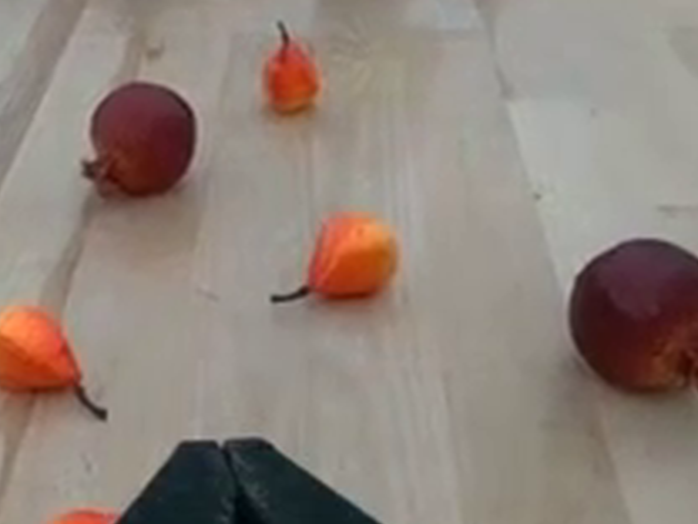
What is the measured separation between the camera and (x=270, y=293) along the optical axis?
0.425 meters

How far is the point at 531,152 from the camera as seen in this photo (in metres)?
0.529

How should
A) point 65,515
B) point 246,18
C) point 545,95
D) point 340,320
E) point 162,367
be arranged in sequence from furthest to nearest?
point 246,18 → point 545,95 → point 340,320 → point 162,367 → point 65,515

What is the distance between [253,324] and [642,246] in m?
0.135

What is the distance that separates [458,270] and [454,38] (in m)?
0.230

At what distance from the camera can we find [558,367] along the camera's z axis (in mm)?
399

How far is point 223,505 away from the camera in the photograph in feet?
0.288

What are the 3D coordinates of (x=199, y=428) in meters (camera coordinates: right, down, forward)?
(-0.050, 0.055, 0.360)

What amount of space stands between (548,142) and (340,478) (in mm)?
243

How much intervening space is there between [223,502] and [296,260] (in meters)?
0.358

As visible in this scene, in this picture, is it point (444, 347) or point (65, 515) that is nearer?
point (65, 515)

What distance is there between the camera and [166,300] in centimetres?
41.9

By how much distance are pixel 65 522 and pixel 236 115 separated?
29.6 cm

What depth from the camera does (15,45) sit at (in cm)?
61.7

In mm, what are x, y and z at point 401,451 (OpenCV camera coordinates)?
(15, 61, 359)

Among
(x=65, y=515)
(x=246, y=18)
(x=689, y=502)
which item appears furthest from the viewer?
(x=246, y=18)

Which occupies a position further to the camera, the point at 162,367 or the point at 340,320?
the point at 340,320

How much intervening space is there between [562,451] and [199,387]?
119 mm

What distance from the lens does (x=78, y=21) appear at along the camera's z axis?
648 millimetres

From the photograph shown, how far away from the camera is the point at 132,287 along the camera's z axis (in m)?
0.424

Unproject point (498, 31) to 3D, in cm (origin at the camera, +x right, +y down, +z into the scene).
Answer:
(7.9, -12.8, 64.5)

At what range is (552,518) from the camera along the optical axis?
339mm
